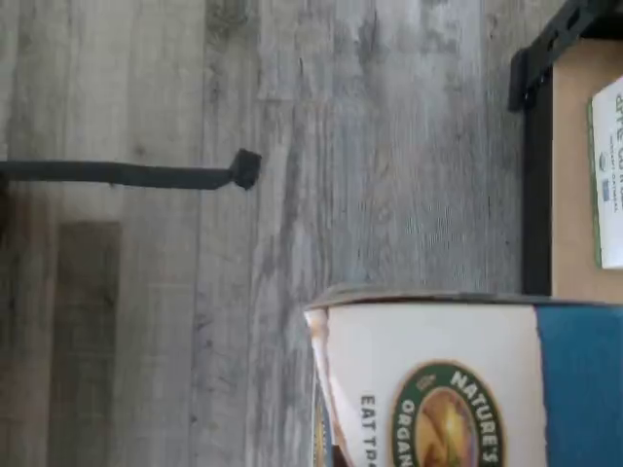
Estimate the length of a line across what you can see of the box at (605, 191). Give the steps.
Physical size ~ 12.3 cm
Edges: (605, 89), (605, 268)
Size in the image = 268 - 89 = 179 px
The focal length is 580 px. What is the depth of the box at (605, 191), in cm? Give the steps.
Depth = focal length * physical size / size in the image = 580 * 12.3 / 179 = 39.9 cm
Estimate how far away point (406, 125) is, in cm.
51.9
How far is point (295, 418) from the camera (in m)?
0.492
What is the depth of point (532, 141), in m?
0.481
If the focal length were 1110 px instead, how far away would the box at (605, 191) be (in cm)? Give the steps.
Depth = focal length * physical size / size in the image = 1110 * 12.3 / 179 = 76.3 cm
